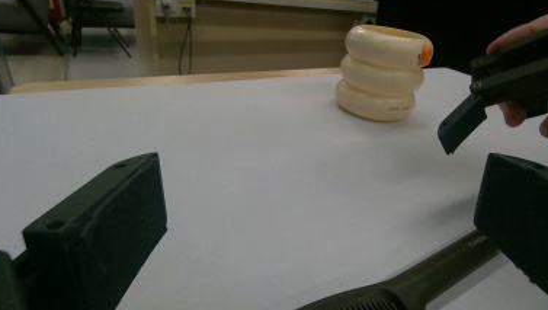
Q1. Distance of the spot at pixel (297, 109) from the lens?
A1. 40.1 cm.

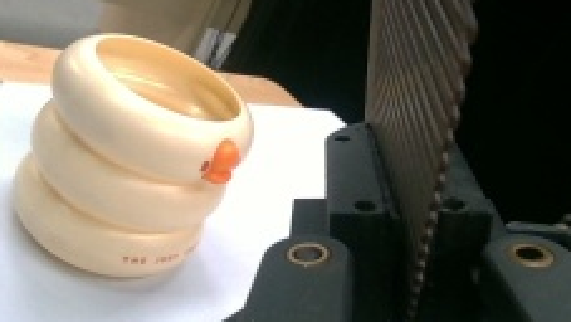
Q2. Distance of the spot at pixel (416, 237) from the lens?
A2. 7.8 cm.

